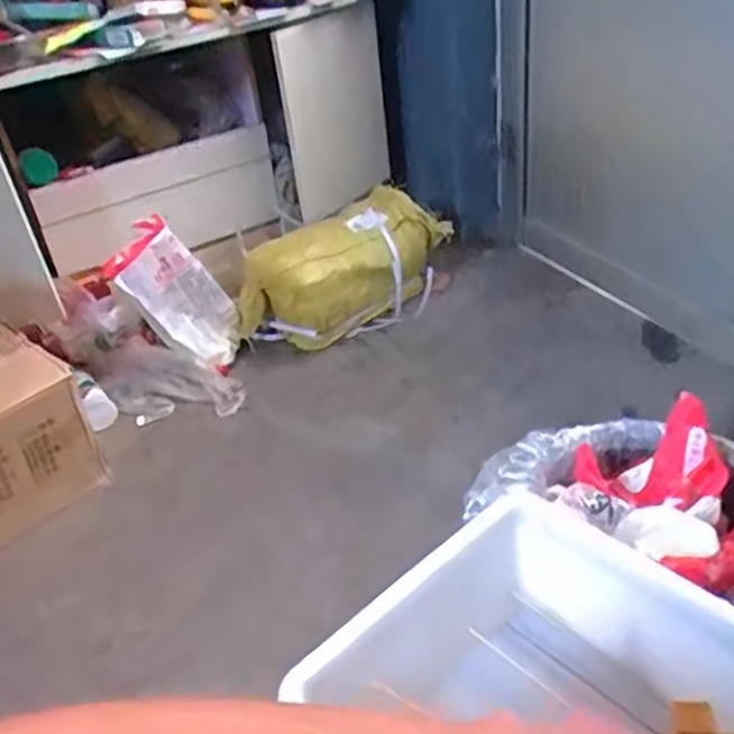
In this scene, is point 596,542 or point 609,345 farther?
point 609,345

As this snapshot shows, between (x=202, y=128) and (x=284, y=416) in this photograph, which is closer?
(x=284, y=416)

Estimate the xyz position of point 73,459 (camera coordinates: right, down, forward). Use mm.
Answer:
(-446, 141, 1166)

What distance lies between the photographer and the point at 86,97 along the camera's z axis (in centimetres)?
132.2

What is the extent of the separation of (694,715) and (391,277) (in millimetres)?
1008

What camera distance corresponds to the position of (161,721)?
0.33m

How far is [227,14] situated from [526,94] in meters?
0.60

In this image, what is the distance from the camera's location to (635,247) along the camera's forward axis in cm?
152.4

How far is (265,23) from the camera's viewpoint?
1.39 m

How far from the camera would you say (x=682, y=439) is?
0.77m

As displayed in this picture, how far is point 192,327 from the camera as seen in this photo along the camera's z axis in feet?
4.65

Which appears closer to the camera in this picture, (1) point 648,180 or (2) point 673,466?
(2) point 673,466

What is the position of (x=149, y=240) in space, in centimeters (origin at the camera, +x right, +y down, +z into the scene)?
(-36.9, -21.4, 130.2)

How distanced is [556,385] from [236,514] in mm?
654

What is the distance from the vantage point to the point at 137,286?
1334mm

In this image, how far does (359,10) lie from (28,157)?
68.3 cm

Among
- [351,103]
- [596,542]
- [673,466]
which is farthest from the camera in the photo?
[351,103]

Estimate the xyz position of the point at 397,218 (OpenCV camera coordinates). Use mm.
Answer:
(61, -292, 1505)

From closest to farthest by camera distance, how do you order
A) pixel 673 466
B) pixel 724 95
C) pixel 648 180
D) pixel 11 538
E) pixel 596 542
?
pixel 596 542
pixel 673 466
pixel 11 538
pixel 724 95
pixel 648 180

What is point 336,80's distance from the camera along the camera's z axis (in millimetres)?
1589

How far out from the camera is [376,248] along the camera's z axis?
4.861 feet

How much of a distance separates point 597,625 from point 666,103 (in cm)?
107.3

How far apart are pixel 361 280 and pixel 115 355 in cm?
47.7
